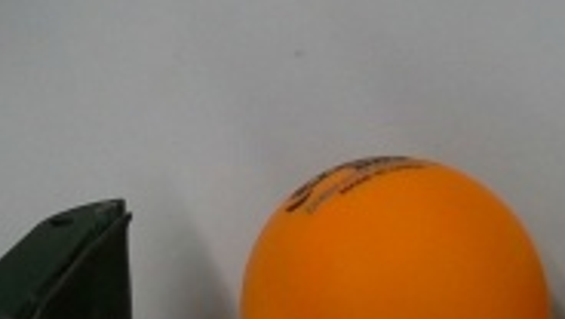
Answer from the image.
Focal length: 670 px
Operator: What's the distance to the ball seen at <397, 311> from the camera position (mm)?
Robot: From the lens, the ball seen at <397, 311> is about 72 mm away.
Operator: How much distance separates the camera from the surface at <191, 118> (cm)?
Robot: Relative to the camera, the surface at <191, 118> sits at a depth of 13.3 cm.
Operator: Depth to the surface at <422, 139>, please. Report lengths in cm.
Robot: The distance from the camera to the surface at <422, 139> is 12.6 cm.
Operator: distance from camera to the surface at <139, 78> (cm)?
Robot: The surface at <139, 78> sits 13.9 cm from the camera.
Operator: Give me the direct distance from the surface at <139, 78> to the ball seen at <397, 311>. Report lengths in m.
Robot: The surface at <139, 78> and the ball seen at <397, 311> sit about 0.085 m from each other.
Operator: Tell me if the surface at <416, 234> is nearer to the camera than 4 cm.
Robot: no
